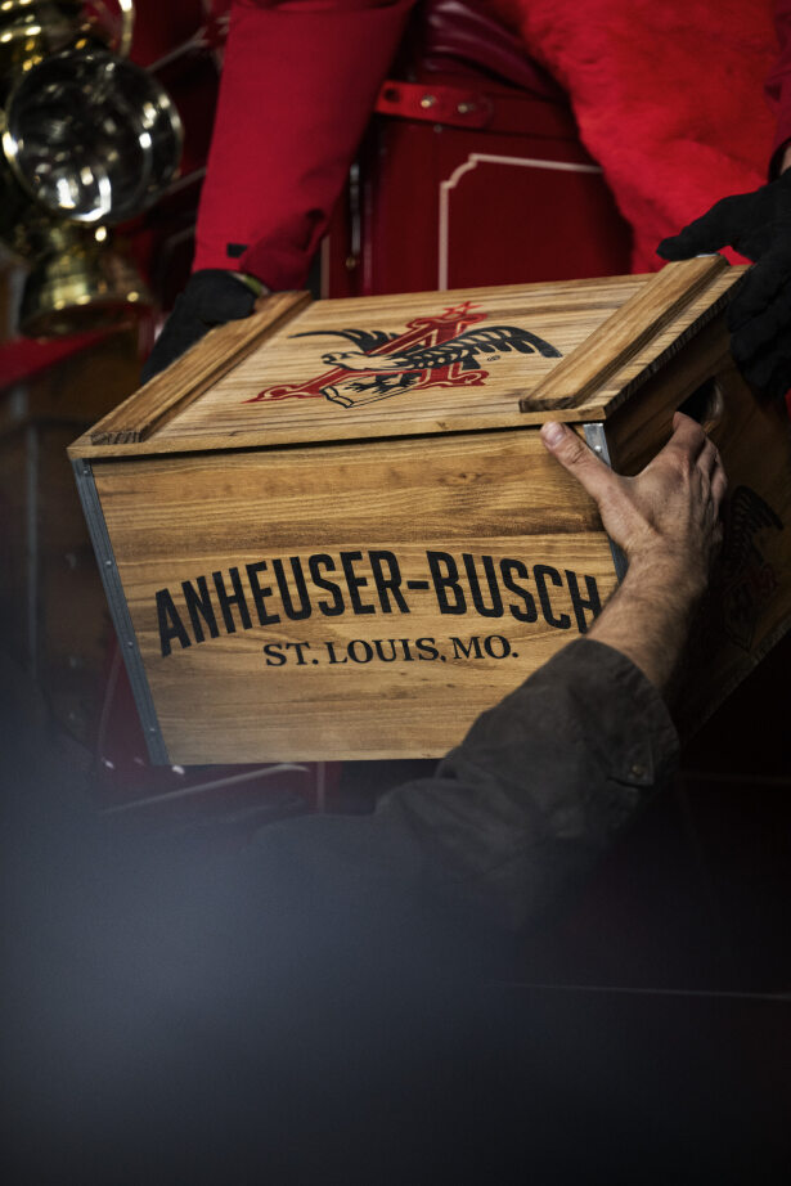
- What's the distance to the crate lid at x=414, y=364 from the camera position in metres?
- About 1.56 m.
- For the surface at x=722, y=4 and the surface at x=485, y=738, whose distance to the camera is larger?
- The surface at x=722, y=4 is the more distant one.
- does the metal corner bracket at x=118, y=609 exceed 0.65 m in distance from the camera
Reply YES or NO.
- YES
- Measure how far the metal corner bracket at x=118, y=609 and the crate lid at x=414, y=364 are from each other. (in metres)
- About 0.30 m apart.
